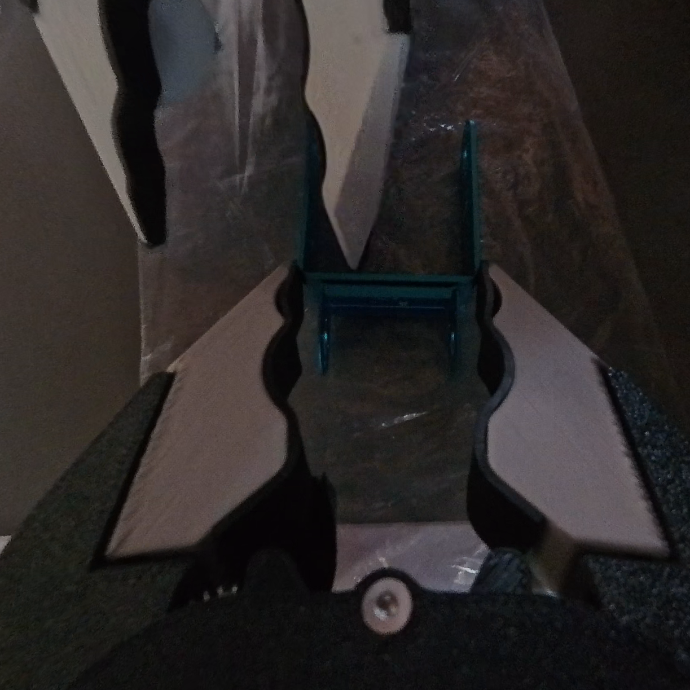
The blue metal bracket seen at [385, 285] appears at a camera distance of 14cm.
Seen from the camera, the point at [71, 154] lies at a depth of 18cm.
The point at [525, 548] lies at roughly 7cm from the camera.
Behind the point at [26, 611], at a greater camera distance, sits the point at [458, 34], by 12cm.
Relative to the camera, the point at [433, 240] sits at a depth of 16cm.
